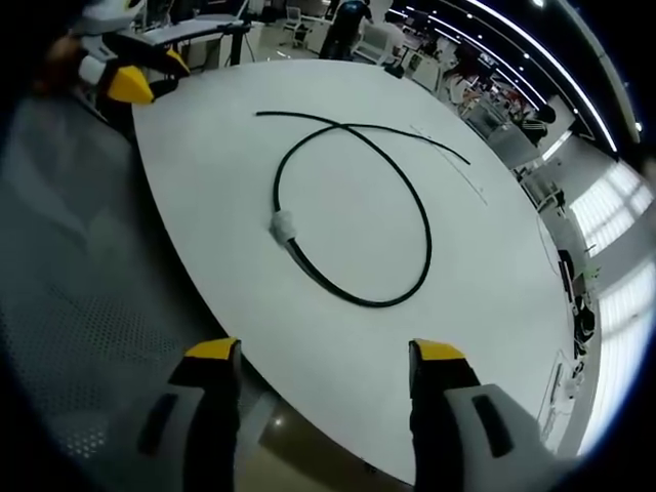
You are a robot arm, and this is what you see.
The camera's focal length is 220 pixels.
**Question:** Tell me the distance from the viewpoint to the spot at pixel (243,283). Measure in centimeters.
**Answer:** It's about 19.4 cm away.

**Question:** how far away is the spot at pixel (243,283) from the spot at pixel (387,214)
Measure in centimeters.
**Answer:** I'd say 20.8 cm.

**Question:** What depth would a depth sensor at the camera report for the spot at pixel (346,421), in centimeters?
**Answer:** About 16.0 cm from the camera.

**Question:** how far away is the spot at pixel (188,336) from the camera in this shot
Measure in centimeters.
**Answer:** It's about 15.5 cm away.

